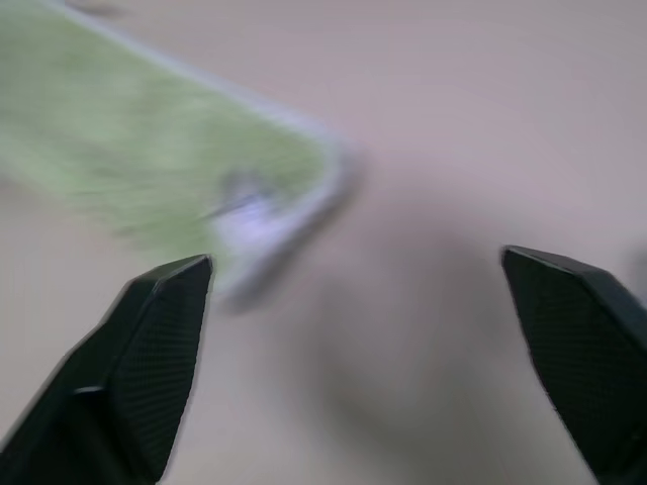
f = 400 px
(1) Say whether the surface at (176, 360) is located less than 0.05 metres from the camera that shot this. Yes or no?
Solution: no
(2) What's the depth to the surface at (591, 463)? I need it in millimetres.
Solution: Looks like 67 millimetres.
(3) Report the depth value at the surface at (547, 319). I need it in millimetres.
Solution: Estimated at 81 millimetres.
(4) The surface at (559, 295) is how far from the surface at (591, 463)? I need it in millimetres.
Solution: Somewhere around 29 millimetres.
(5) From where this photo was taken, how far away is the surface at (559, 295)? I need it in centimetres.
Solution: It's 7.7 centimetres away.
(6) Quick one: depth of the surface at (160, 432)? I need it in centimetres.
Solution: Maybe 6.8 centimetres.
